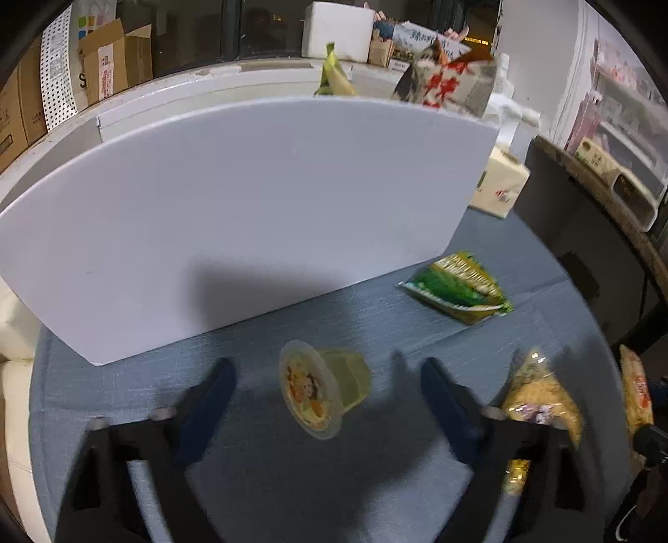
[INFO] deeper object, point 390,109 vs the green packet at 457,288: green packet at 457,288
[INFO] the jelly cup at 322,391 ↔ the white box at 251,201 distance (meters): 0.079
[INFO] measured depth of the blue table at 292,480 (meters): 0.098
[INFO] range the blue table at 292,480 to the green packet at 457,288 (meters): 0.143
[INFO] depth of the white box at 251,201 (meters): 0.088
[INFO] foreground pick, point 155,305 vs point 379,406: point 155,305
